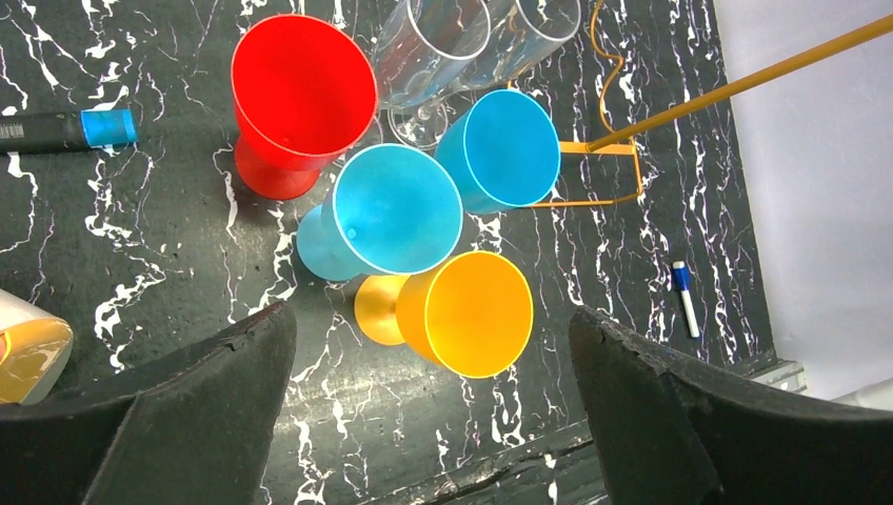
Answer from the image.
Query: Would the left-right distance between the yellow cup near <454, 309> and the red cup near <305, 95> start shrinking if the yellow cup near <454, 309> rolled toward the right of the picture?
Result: no
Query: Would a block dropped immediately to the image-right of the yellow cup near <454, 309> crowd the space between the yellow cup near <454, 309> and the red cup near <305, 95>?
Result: no
